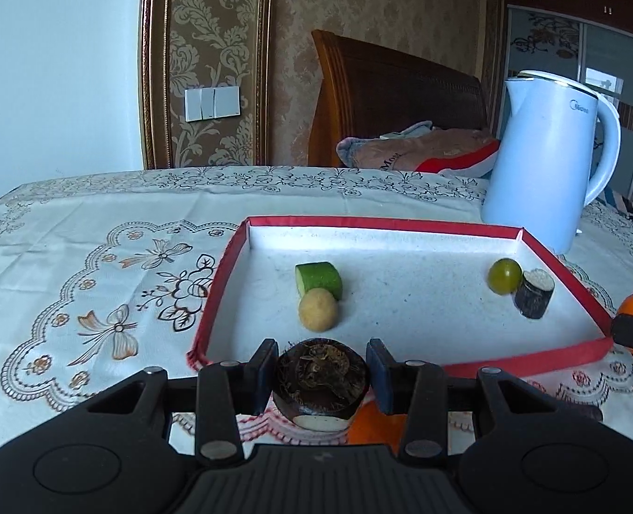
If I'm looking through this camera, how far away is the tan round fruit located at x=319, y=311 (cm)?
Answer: 24 centimeters
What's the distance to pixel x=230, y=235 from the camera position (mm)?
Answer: 379 millimeters
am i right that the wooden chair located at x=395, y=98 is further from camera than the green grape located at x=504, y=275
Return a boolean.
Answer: True
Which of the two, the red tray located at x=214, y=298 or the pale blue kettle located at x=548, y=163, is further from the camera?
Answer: The pale blue kettle
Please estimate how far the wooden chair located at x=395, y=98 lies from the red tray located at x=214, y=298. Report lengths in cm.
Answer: 142 centimeters
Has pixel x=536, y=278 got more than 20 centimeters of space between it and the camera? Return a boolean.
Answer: True
